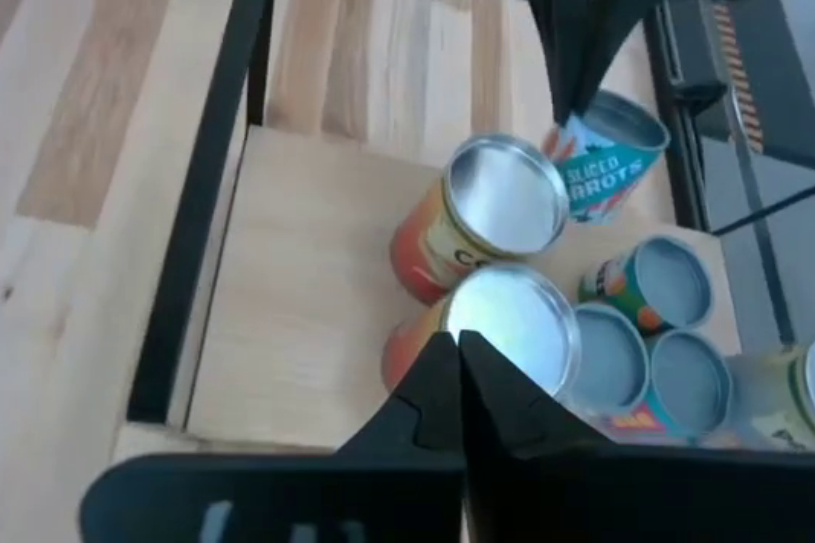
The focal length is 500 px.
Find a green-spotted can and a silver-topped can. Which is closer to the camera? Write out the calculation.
Green-spotted can: at (649, 282), depth ≈ 31.6 cm
Silver-topped can: at (809, 389), depth ≈ 26.9 cm
Depths: 26.9 < 31.6
Closer: silver-topped can
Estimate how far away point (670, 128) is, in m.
0.534
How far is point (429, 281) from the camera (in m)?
0.291
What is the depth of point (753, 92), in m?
2.270
